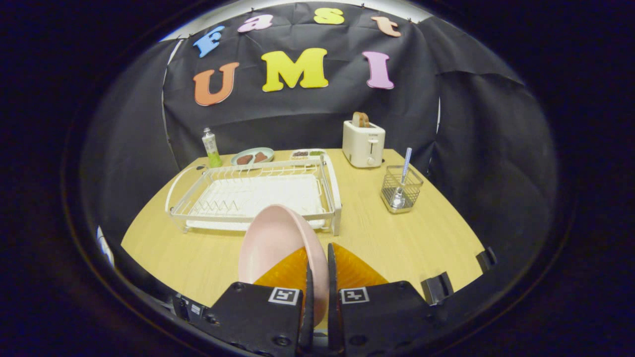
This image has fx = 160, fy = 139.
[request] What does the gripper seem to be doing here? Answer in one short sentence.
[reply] It seems to be handling a pink dish next to the dish rack.
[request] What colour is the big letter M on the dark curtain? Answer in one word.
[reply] Yellow
[request] For the white dish rack at (253, 193) and the green bottle at (212, 147), whose distance to the camera is larger?
[reply] The green bottle sits farther back.
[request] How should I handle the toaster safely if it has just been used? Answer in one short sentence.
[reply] Let it cool down and avoid touching the hot slots on top.
